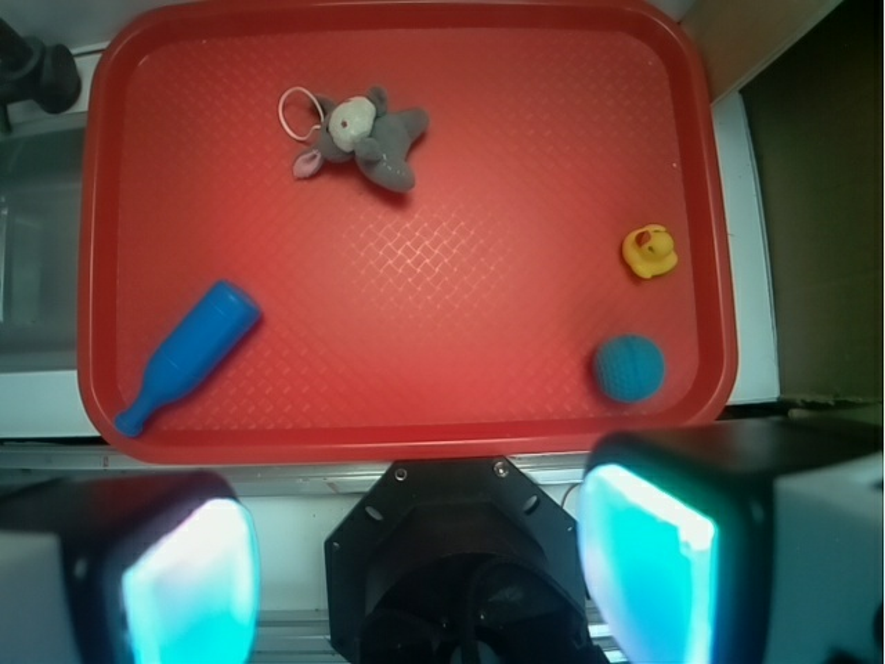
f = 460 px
### Could the gripper sweep through the whole left half of the photo and hit the blue bottle seen at column 187, row 357?
yes

### Which horizontal direction in the image must a gripper holding the yellow duck go to deliver it to the plush mouse, right or left?
left

### From the camera's view, does putting your hand on the left side of the blue bottle seen at column 187, row 357 and pushing move the blue bottle seen at column 187, row 357 toward the crocheted ball?
yes

### If I nudge the yellow duck closer to the plush mouse, which way does it travel in the photo, right or left?
left

### Hit the crocheted ball from its left side, as seen in the image: would it move toward the picture's middle?
no

